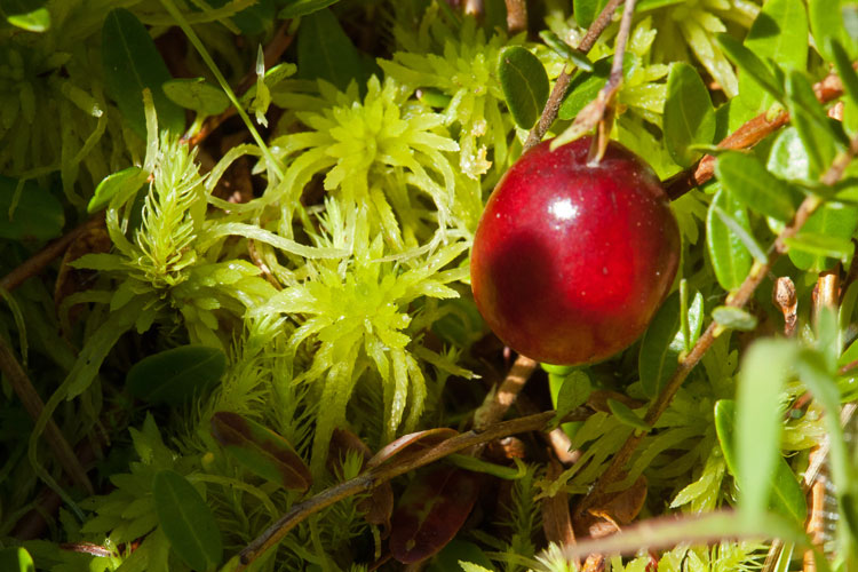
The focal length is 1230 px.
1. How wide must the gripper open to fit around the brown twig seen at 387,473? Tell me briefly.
I'd put it at 1 mm.
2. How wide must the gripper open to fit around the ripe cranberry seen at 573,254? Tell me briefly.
I'd put it at 14 mm.
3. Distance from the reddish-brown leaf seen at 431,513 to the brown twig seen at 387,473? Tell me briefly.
Approximately 6 mm.
